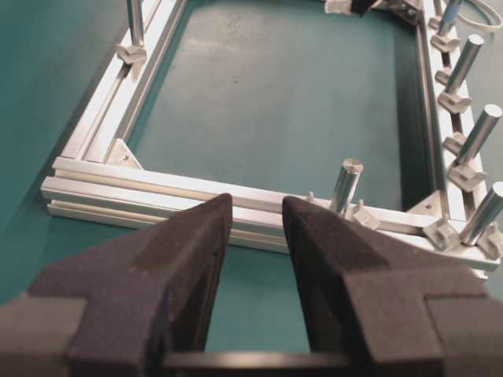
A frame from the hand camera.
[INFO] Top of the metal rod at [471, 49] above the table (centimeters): 8.3
